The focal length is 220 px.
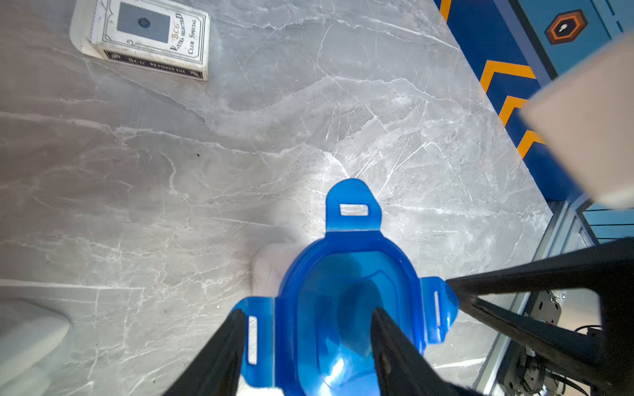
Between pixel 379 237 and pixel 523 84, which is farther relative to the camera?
pixel 523 84

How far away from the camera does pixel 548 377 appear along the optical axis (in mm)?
361

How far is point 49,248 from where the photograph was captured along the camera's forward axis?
177 mm

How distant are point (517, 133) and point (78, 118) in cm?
72.3

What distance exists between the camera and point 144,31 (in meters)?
0.210

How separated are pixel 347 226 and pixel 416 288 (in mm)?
50

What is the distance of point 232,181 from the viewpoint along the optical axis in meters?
0.236

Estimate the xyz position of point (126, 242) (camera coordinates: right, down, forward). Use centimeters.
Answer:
(-16.2, 4.0, 19.6)

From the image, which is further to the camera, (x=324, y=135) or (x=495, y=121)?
(x=495, y=121)

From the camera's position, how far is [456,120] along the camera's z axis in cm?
38.7

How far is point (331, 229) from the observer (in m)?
0.108

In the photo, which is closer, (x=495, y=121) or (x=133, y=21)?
(x=133, y=21)

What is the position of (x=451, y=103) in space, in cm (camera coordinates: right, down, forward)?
(24.9, -15.0, 38.9)

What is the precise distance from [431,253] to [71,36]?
465mm

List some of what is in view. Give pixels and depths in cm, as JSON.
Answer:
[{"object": "card box", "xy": [144, 38], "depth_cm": 20.9}, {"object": "blue clip-tab lid", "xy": [346, 295], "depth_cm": 10.5}]

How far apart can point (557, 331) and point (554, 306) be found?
0.446m

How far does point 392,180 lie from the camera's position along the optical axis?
0.314 meters

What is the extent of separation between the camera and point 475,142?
1.301 feet
